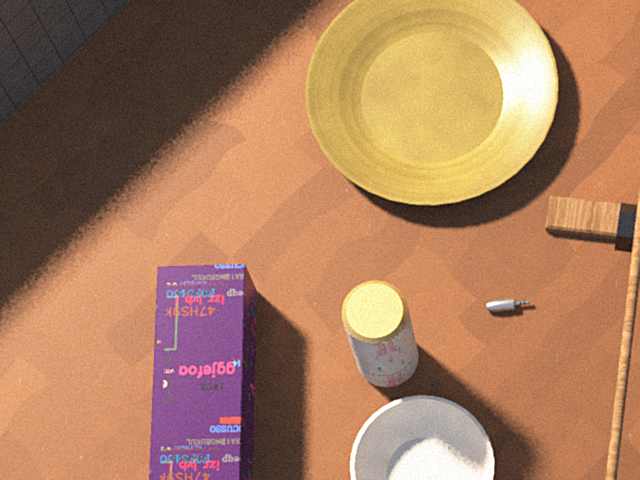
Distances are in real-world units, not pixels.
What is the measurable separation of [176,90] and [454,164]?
0.27 meters

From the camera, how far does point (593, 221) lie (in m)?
1.66

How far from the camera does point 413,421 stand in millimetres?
1616

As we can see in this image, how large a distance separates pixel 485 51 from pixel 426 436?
1.180ft

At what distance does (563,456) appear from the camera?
1.60 meters

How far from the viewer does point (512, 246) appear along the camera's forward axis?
167.4 cm

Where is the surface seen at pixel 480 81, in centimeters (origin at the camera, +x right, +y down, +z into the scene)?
(14.4, -14.2, 172.7)

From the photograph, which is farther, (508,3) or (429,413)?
(508,3)

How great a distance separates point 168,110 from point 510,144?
1.030 ft

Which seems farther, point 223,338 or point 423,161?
point 423,161

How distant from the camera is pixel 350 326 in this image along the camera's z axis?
1.52 metres

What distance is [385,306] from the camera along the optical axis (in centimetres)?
152.7

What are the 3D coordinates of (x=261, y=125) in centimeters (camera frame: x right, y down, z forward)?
(-5.3, -10.3, 174.0)

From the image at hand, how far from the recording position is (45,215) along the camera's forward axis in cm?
173.4

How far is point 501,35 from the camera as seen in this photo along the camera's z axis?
5.683ft

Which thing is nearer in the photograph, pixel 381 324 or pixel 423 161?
pixel 381 324

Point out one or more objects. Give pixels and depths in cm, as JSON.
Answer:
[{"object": "nut", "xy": [626, 227], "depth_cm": 144.7}, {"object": "plate", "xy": [431, 96], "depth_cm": 172.7}]

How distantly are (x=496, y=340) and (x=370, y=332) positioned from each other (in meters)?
0.17
